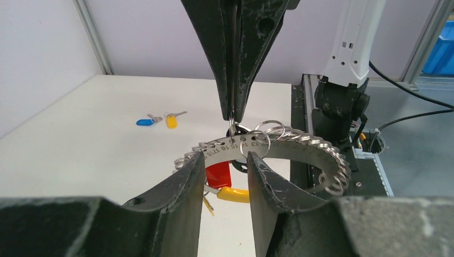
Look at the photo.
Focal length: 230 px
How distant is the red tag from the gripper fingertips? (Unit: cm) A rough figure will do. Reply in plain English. Something like 5 cm.
